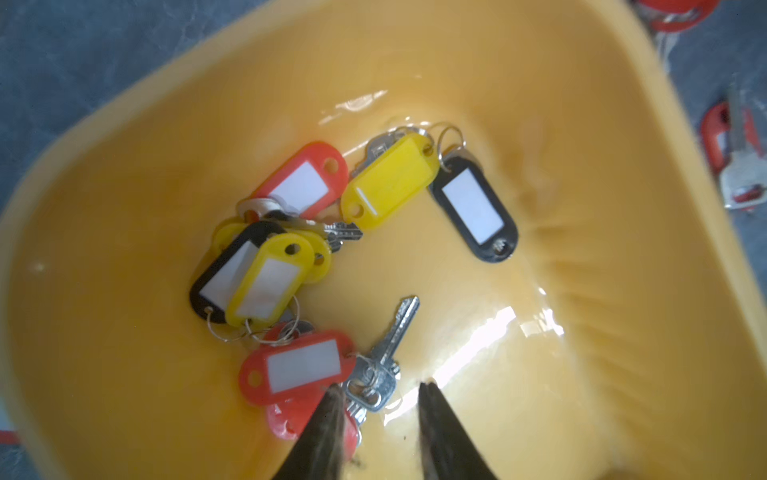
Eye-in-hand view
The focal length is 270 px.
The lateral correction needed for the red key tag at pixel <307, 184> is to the left.
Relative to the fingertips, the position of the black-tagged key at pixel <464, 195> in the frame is higher.
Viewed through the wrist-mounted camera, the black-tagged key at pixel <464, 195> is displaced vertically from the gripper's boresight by 52 mm up.
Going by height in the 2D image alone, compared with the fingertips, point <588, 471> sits lower.
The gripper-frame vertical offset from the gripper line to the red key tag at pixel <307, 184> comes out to 59 mm up.
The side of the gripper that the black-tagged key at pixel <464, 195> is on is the right.
